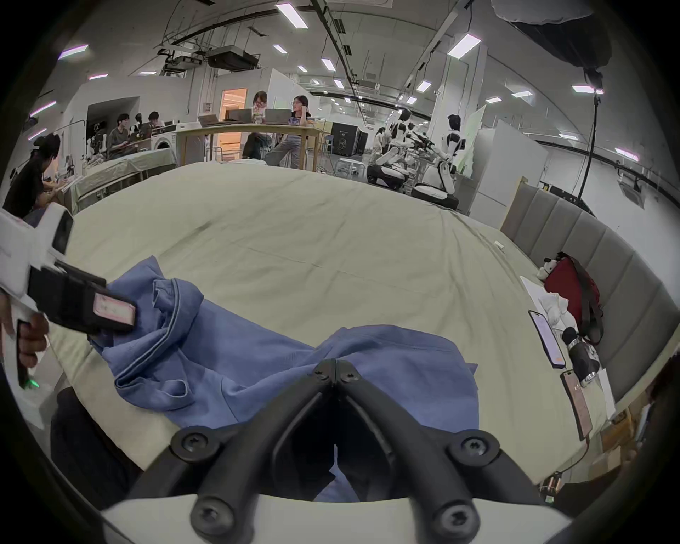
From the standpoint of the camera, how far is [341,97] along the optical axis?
6126mm

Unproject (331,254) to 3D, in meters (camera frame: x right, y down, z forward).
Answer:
(-0.016, -0.031, 0.360)

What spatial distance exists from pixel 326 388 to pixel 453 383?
0.112 meters

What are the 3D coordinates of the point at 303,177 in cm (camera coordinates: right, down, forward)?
(-16.5, -42.7, 83.5)

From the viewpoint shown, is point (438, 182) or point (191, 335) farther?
point (438, 182)

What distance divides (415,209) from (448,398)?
2.554 ft

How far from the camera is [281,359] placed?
169 mm

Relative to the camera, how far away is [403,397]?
123mm

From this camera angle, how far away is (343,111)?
6437 mm

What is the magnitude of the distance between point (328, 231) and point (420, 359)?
33.9cm

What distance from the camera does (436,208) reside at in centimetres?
91.0

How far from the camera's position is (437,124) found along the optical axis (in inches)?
160.61

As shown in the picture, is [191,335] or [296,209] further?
[296,209]

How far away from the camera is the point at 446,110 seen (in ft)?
12.335

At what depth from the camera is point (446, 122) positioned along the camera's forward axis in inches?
156.02

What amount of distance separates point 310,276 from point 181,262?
21.5 cm

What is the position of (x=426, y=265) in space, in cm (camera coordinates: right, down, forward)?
(18.3, -1.5, 40.1)

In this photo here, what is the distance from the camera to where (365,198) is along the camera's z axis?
72.6 cm

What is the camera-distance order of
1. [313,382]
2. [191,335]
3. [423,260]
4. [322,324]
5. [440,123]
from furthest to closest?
1. [440,123]
2. [423,260]
3. [322,324]
4. [191,335]
5. [313,382]

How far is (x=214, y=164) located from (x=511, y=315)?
4.804 feet

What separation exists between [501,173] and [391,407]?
3.428 metres

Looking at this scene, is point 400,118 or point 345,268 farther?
point 400,118

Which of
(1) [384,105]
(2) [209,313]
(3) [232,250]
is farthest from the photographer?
(1) [384,105]
